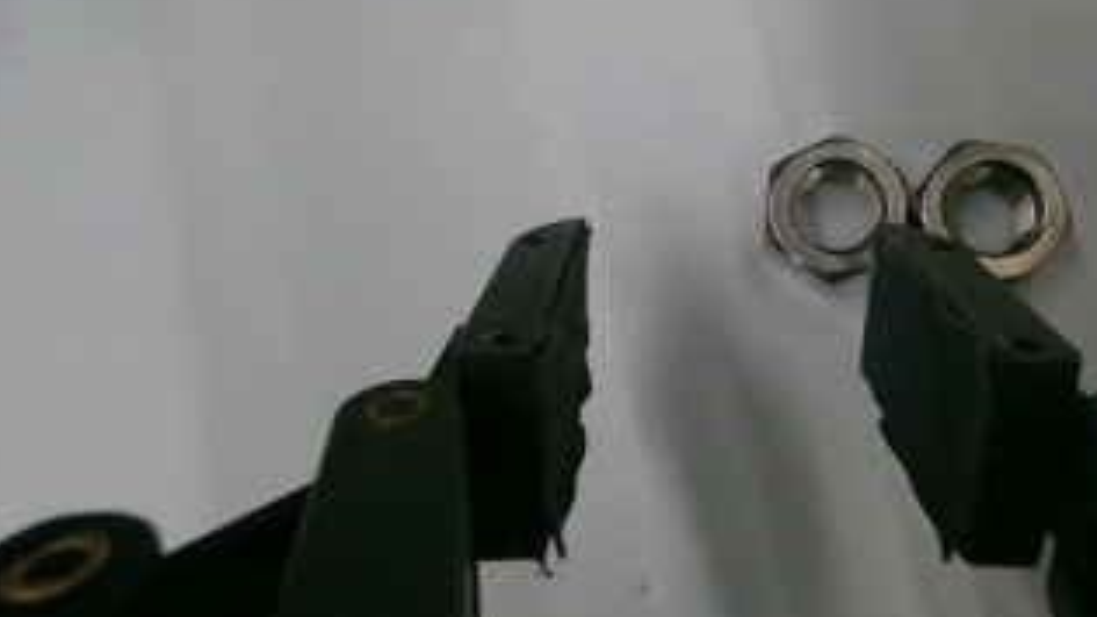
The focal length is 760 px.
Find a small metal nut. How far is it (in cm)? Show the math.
Pixel: (837, 162)
Endpoints: (785, 263), (872, 149)
Apparent span = sqrt((872 - 785)**2 + (263 - 149)**2) = 143 px
Physical span ~ 2.3 cm
Distance from the camera = focal length * physical span / apparent span = 760 * 2.3 / 143 = 12.2 cm
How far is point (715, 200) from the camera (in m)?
0.132
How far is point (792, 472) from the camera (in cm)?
12.3
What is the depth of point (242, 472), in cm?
13.4
